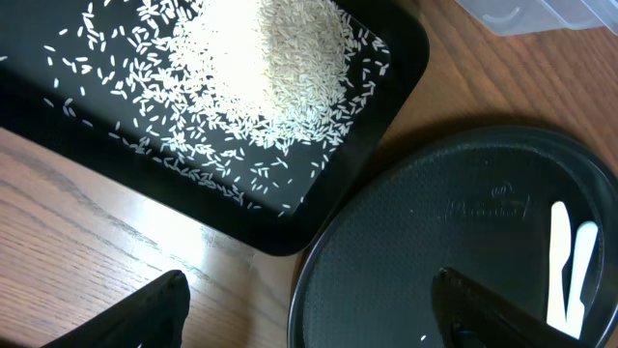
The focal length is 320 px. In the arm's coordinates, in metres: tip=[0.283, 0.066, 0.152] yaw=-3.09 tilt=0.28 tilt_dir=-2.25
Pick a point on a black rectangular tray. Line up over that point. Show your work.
Black rectangular tray: pixel (277, 235)
Where the gripper would land: (271, 167)
Error right in the picture: about 0.002 m
Error up in the picture: about -0.052 m
Picture right, in the arm's axes = (cos(yaw), sin(yaw)) = (cos(-3.09), sin(-3.09)) = (-0.999, -0.052)
Picture up, in the arm's axes = (-sin(yaw), cos(yaw)) = (0.052, -0.999)
Move = error right * picture right + error up * picture up = 0.002 * (-0.999, -0.052) + (-0.052) * (0.052, -0.999) = (-0.005, 0.052) m
Goal = tip + move = (0.283, 0.066) + (-0.005, 0.052) = (0.278, 0.118) m
Length of the move = sqrt((-0.005)^2 + 0.052^2) = 0.052 m
Lined up before moving (within 0.02 m)? 0.052 >= 0.02, so no
